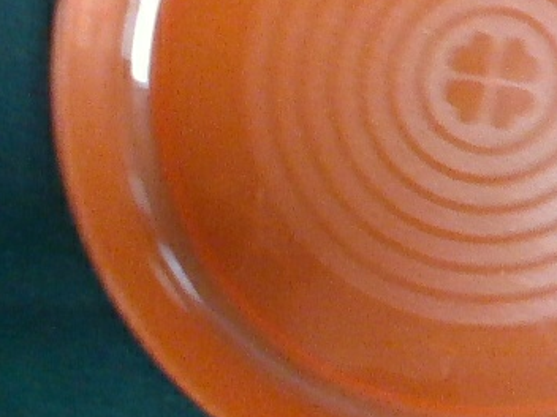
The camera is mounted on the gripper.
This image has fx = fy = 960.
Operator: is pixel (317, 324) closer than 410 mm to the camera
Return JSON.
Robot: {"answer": true}
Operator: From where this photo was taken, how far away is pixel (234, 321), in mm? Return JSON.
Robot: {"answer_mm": 218}
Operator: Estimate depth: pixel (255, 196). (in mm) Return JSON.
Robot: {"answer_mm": 219}
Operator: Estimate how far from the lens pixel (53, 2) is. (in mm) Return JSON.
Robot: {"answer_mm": 225}
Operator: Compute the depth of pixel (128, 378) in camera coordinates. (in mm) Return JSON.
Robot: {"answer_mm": 227}
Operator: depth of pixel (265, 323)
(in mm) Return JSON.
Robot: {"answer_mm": 219}
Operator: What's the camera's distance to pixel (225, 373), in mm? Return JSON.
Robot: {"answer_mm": 212}
